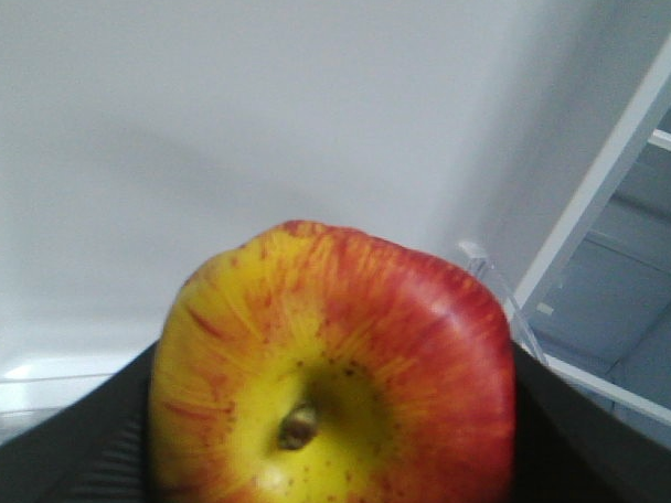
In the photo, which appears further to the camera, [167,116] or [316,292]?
[167,116]

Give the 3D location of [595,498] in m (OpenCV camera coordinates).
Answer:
(0.030, 0.029, 0.065)

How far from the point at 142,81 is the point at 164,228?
0.209ft

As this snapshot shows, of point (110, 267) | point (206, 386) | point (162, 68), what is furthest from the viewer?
point (110, 267)

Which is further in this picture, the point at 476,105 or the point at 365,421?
the point at 476,105

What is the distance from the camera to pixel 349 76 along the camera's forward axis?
0.20m

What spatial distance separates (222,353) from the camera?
0.08 meters

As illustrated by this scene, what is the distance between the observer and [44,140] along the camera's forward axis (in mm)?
209

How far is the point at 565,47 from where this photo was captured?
20.9 centimetres

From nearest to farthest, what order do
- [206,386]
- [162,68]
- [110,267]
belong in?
1. [206,386]
2. [162,68]
3. [110,267]

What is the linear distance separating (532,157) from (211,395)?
193 mm

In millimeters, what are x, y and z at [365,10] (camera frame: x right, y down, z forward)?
(11, -86, 193)

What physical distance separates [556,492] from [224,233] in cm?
19.6

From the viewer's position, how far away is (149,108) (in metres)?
0.21

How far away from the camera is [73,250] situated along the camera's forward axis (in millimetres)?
238

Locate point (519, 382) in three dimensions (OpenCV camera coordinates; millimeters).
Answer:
(29, 21, 88)

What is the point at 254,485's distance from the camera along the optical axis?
8.3 cm

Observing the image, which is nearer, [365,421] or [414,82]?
[365,421]

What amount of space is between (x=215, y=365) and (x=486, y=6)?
0.568ft

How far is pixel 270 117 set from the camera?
0.692 ft

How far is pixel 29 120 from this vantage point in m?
0.20

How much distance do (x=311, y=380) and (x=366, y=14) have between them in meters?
0.15

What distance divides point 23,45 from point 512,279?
211 mm
